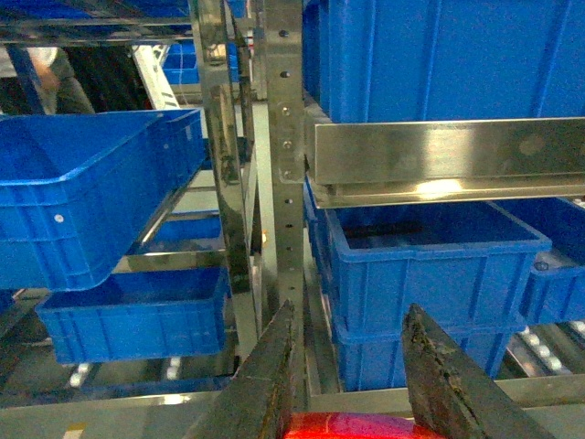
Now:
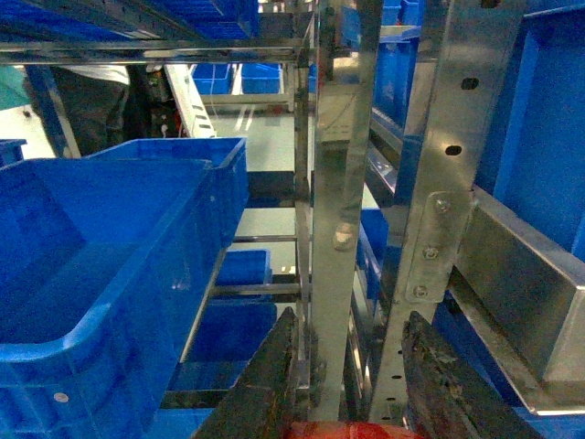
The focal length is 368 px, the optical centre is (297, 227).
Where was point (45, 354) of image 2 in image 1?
[50, 181]
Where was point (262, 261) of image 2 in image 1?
hidden
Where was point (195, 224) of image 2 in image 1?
[148, 154]
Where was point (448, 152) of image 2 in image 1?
[283, 79]
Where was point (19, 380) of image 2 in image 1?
[36, 200]
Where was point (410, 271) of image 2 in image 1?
[279, 162]
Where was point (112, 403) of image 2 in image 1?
[89, 233]
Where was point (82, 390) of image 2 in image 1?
[71, 213]
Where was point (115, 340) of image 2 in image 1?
[90, 194]
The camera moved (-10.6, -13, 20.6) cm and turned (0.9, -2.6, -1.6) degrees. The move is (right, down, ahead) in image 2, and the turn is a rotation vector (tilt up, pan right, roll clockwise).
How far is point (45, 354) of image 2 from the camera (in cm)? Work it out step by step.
In image 1: (50, 181)
Lens distortion: small
With the camera's turn undone = (50, 181) rotated by (-0.9, 2.6, 1.6) degrees = (75, 182)
Shift in y = 182 - 354 = -172 px
Pixels from centre = 182 - 227 = -45 px
Depth = (focal length × move down - pixels from centre × move ahead) / shift = (368 × (-13) - (-45) × 20.6) / (-172) = (-4784 - (-927)) / (-172) = -3857 / (-172) = 22.4 cm
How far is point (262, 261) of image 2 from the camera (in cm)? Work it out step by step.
In image 1: hidden, so can't triangulate
Depth by eye ≈ 116.4 cm
